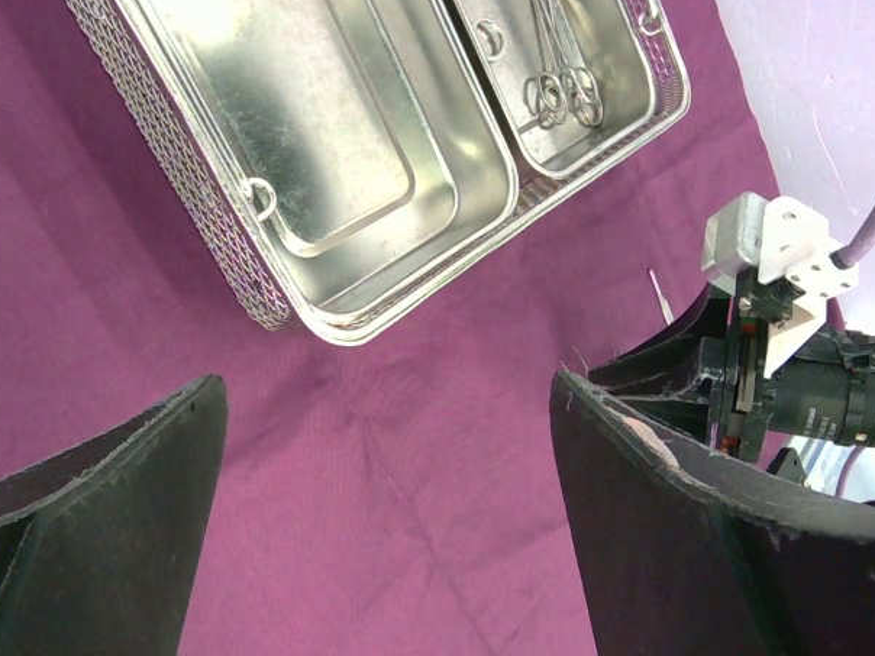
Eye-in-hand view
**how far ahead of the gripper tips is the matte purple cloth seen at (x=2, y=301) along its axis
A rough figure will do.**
3 in

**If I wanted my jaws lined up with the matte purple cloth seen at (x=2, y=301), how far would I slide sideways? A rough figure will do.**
Left 6 in

